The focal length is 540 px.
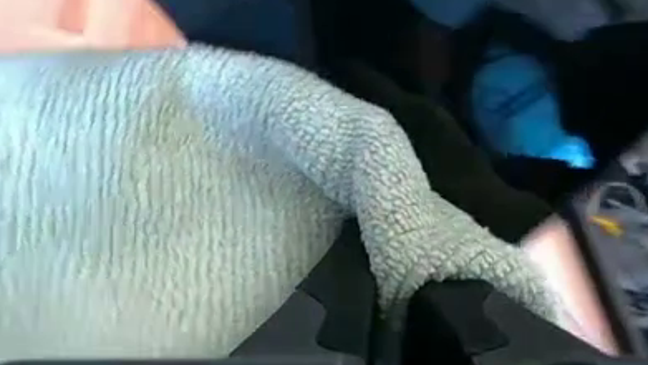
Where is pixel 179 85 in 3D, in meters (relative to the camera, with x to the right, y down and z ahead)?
(-0.029, -0.020, 0.108)

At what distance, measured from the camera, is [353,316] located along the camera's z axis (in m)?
0.066

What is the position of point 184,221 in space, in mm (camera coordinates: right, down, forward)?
(-27, 7, 105)

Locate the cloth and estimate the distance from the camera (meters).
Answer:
(388,239), 0.080 meters

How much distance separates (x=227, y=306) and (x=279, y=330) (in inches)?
1.58

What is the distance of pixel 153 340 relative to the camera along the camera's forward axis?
10.2 cm

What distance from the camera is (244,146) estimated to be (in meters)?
0.104

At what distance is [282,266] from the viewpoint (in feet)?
0.323

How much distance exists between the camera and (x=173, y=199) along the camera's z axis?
0.106m

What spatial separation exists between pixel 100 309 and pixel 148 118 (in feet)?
0.126

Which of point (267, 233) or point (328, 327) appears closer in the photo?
point (328, 327)

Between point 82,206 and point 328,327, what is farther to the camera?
point 82,206

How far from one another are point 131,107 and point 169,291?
0.038 meters

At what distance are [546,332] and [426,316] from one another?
16mm

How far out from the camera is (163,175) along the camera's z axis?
0.107m

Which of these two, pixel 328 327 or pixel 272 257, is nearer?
pixel 328 327

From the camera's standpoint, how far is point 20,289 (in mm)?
107

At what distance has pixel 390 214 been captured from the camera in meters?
0.082
